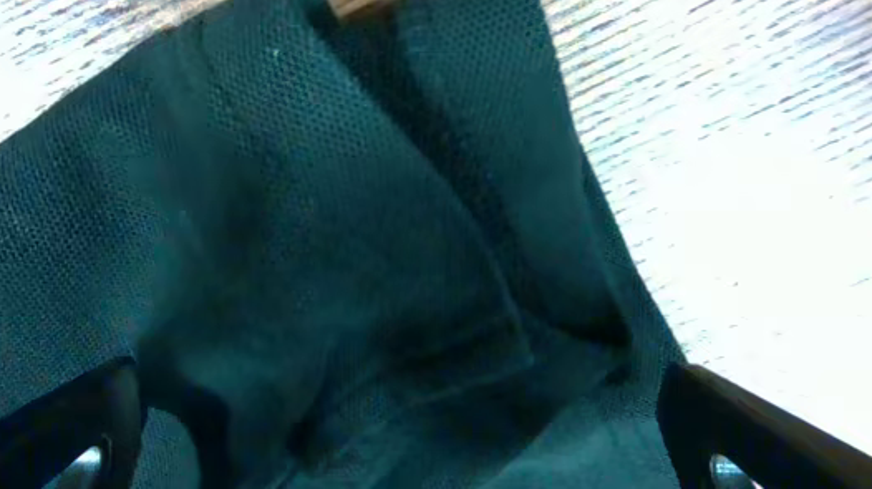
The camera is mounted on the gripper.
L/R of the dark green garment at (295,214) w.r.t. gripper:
Left.
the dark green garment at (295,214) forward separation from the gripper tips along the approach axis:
11 mm.
